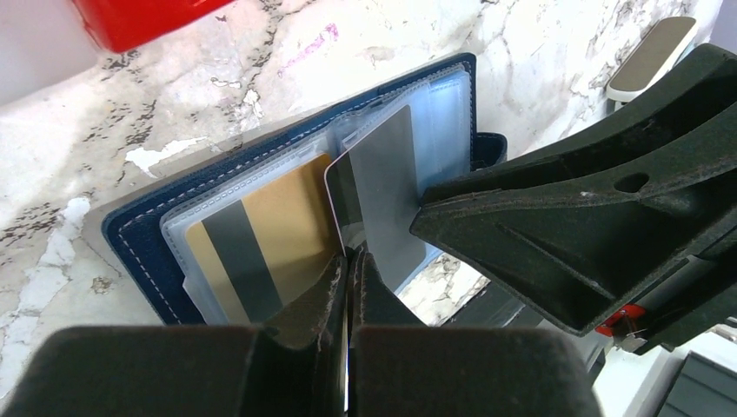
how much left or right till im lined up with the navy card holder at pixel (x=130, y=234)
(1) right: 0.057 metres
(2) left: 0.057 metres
(2)

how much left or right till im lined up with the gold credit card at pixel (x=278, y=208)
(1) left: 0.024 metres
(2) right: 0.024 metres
(1)

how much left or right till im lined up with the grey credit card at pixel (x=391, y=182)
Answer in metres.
Right: 0.015 metres

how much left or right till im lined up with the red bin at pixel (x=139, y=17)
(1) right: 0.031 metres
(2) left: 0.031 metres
(2)

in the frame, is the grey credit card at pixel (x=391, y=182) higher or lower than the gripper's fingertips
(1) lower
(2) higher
(2)

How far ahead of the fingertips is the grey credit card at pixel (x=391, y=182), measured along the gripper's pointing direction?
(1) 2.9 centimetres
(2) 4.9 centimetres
(1)

